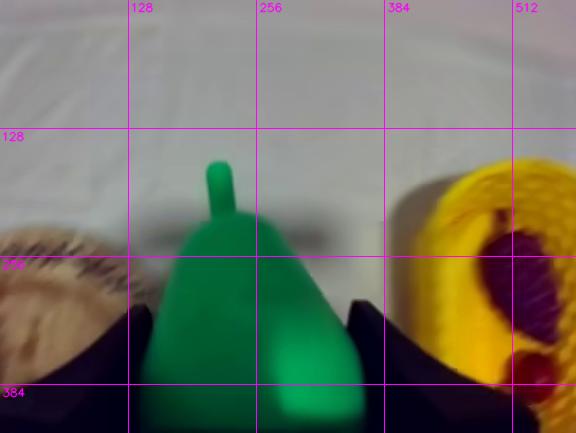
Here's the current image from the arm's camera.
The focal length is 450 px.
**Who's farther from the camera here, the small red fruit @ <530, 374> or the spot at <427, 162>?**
the spot at <427, 162>

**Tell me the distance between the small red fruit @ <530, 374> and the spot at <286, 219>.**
10.0 inches

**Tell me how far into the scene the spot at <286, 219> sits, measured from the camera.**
14.8 inches

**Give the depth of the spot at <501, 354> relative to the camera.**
14.0 inches

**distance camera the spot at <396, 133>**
15.9 inches

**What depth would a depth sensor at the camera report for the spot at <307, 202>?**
15.0 inches

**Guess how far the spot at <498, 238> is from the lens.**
14.2 inches

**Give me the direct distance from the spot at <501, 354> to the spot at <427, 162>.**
7.4 inches

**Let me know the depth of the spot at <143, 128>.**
15.1 inches

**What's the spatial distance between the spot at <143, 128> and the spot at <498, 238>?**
13.0 inches

